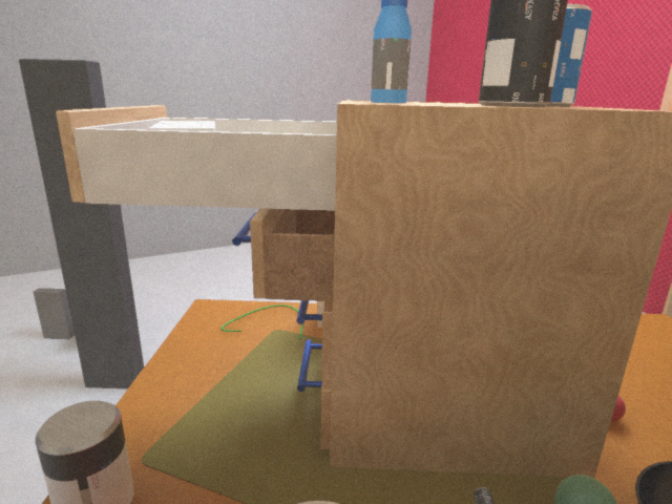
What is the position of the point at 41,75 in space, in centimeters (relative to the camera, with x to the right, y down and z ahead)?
(-97.2, -58.4, 145.1)

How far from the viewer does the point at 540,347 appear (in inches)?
18.15

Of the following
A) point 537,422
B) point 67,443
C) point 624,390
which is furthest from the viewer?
point 624,390

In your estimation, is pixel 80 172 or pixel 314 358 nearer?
pixel 80 172

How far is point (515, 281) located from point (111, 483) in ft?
1.47

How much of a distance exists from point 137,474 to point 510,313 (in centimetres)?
45.8

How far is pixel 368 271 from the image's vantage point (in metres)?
0.44

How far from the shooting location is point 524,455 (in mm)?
509

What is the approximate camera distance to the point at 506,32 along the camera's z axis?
1.442 feet

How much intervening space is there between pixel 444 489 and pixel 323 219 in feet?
1.26

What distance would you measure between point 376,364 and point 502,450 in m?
0.19

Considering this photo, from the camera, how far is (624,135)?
0.39 metres

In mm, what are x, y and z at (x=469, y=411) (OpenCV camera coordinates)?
(150, 178, 491)

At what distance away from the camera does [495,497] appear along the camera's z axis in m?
0.49

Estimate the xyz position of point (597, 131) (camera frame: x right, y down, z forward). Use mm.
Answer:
(231, -106, 387)

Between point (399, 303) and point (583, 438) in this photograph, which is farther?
point (583, 438)

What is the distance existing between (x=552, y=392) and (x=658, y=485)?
0.518 ft

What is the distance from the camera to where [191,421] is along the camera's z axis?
591 millimetres

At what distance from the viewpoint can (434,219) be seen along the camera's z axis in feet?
1.37

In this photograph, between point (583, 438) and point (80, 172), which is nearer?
point (80, 172)

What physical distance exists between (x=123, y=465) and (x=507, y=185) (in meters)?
0.47

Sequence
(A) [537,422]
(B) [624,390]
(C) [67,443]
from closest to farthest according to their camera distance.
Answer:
(C) [67,443] → (A) [537,422] → (B) [624,390]

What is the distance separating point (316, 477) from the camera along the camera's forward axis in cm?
51.0
